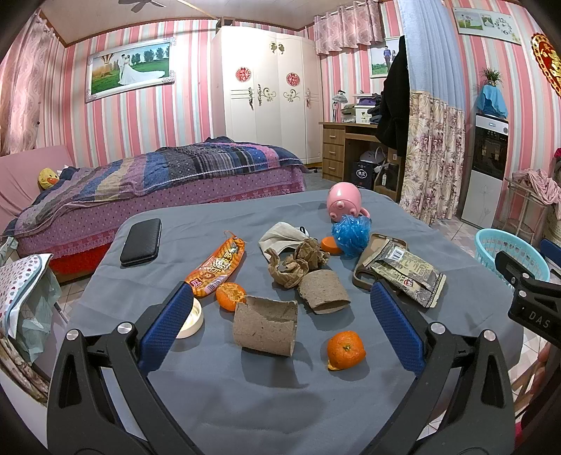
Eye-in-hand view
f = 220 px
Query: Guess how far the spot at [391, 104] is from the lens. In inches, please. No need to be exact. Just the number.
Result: 57
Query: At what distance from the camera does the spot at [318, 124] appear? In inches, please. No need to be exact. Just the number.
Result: 121
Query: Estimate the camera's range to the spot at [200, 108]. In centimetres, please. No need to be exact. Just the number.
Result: 264
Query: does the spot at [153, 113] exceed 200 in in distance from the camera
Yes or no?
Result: no
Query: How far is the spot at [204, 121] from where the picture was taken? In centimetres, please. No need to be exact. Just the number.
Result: 276
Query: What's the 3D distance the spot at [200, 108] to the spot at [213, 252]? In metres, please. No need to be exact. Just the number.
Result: 3.02
